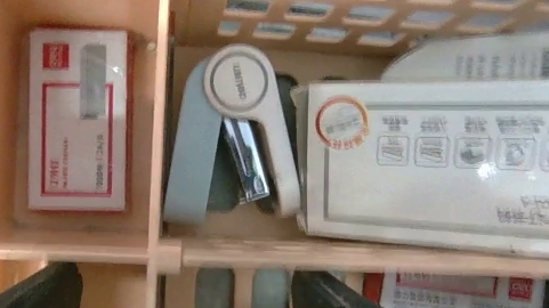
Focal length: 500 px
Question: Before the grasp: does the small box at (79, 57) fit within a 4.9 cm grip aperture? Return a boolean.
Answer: True

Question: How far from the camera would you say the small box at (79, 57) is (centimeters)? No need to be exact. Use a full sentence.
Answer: The distance between the lens and the small box at (79, 57) is 18 cm.

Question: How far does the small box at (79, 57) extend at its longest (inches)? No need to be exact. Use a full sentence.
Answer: The longest side of the small box at (79, 57) is approximately 3 in.

